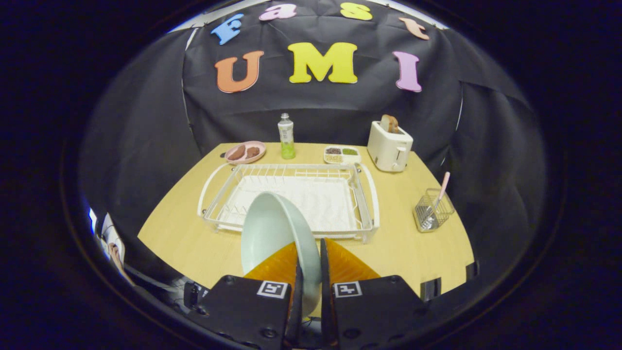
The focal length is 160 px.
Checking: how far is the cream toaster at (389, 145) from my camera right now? Somewhere near 529 mm.
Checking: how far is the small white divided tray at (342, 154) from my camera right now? Somewhere near 707 mm.
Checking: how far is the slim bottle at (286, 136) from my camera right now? Somewhere near 619 mm.
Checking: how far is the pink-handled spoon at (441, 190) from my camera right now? Somewhere near 326 mm.
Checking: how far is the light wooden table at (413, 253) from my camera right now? Somewhere near 311 mm.
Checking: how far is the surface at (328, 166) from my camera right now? Somewhere near 573 mm.
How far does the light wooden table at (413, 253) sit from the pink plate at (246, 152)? Straight line: 856 mm.
